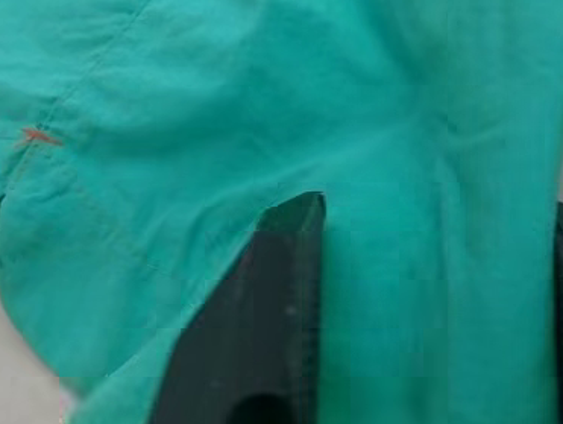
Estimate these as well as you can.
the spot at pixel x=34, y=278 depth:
13.2 cm
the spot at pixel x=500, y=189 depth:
7.3 cm
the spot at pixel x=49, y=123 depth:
14.1 cm
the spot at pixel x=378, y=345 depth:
9.0 cm
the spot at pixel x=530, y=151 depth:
7.3 cm
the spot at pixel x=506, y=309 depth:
7.0 cm
